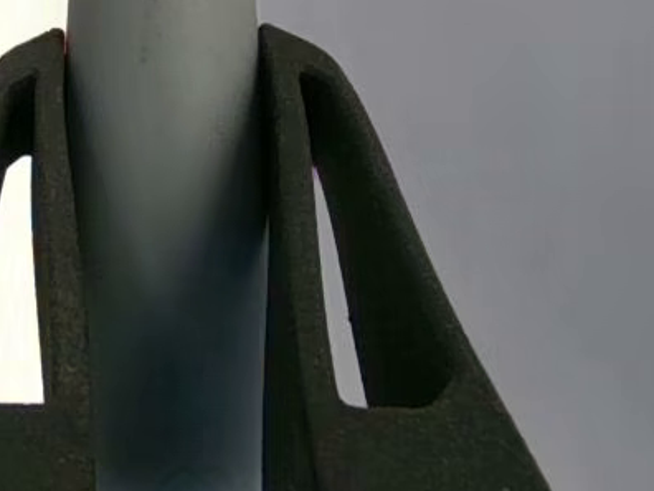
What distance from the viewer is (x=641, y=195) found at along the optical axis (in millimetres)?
245

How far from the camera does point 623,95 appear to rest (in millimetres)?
239

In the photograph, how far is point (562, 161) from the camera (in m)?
0.25

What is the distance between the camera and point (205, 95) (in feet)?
0.39

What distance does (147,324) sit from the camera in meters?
0.12

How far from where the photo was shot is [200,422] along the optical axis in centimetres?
12.0

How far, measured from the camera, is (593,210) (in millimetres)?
250

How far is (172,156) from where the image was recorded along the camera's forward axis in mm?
118
